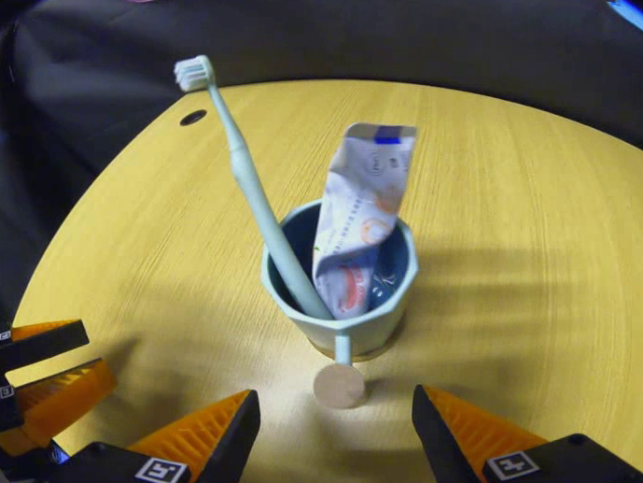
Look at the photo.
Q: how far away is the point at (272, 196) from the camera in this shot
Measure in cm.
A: 31.0
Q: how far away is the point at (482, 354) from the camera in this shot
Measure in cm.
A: 18.1
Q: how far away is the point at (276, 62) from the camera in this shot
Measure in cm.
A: 46.2
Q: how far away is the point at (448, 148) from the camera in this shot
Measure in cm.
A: 31.3
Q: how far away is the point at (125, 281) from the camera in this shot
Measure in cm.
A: 28.4
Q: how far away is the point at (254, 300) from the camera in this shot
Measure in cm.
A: 24.3
